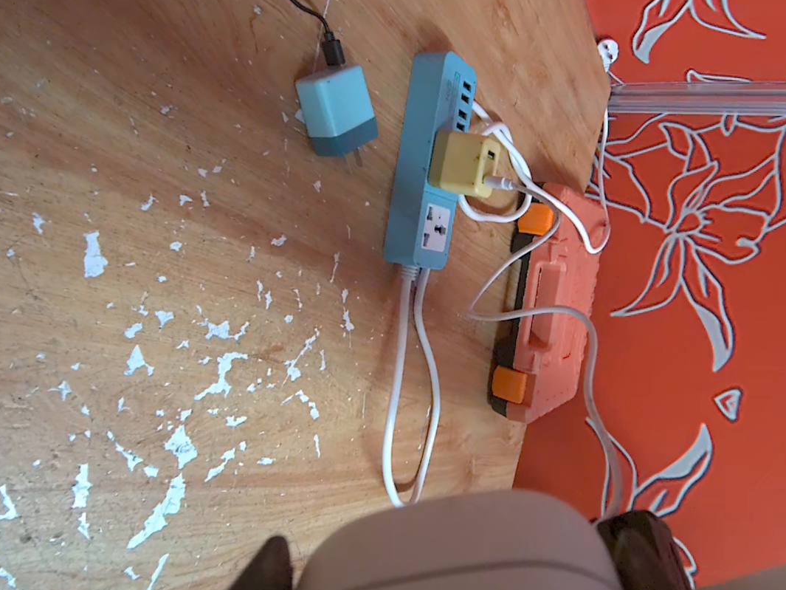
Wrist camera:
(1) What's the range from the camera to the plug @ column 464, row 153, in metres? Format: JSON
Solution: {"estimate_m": 0.366}
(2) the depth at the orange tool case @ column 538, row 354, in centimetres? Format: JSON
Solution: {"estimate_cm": 58.5}
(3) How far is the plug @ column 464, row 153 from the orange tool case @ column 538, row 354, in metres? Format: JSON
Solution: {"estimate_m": 0.291}
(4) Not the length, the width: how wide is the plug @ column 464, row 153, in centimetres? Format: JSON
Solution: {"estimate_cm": 4.9}
